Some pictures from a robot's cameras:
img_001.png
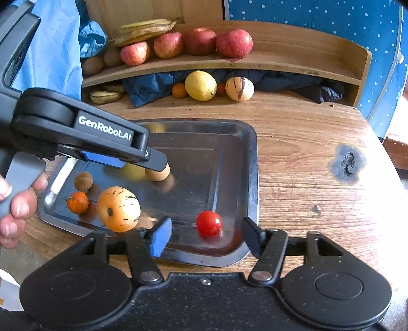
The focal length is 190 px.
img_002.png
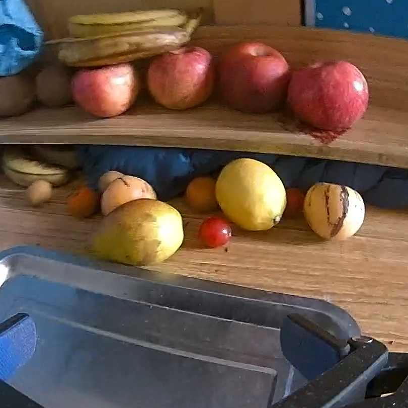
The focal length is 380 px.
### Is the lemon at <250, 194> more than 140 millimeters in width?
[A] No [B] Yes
[A] No

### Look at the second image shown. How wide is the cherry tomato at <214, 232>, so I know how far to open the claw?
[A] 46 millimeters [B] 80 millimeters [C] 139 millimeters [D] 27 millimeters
[D] 27 millimeters

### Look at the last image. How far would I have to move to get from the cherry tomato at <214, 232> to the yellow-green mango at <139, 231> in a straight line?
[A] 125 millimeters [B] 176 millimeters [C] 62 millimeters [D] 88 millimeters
[C] 62 millimeters

